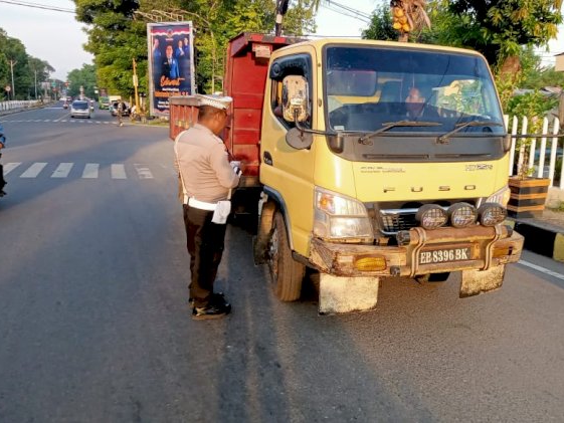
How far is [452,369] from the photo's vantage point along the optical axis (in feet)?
11.2

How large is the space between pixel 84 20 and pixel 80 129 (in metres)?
26.0

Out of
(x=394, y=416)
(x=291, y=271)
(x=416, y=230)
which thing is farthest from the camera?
(x=291, y=271)

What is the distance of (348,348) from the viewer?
3.74m

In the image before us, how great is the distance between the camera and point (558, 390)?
3.14 m

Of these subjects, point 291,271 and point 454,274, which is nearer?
point 291,271

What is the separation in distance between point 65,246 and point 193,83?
27603 mm

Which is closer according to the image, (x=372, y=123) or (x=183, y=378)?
(x=183, y=378)

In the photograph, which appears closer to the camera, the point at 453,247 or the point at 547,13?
the point at 453,247

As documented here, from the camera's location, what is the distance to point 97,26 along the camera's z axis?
1932 inches

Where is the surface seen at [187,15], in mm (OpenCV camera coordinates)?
(-6607, -13780, 37921)

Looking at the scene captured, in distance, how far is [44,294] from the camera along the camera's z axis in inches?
189

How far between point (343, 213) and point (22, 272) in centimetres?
345

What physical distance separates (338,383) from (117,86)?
49059 millimetres

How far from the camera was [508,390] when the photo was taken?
10.3 ft

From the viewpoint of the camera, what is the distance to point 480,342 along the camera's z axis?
12.5 feet

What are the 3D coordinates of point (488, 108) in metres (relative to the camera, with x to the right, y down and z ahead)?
(1.73, -0.87, 4.37)

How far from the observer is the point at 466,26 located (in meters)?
10.7

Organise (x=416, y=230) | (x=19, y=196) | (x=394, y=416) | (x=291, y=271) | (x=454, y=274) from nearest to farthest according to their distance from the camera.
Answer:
(x=394, y=416) → (x=416, y=230) → (x=291, y=271) → (x=454, y=274) → (x=19, y=196)

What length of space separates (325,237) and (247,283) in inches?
62.2

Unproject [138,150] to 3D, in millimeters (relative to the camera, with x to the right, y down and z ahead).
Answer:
(-4980, -2134, 18883)

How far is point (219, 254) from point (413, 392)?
6.35ft

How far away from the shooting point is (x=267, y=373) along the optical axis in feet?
11.1
